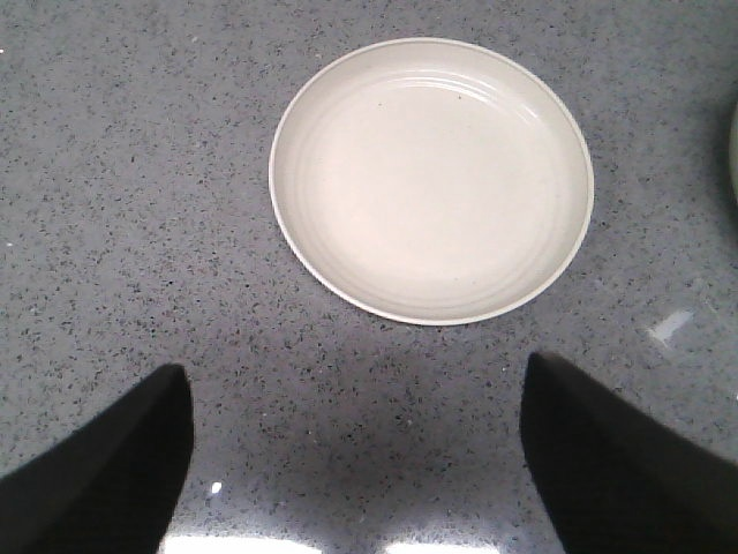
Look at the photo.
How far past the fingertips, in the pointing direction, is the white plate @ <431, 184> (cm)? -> approx. 25.4 cm
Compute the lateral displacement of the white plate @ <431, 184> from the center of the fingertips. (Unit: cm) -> right by 5.3 cm
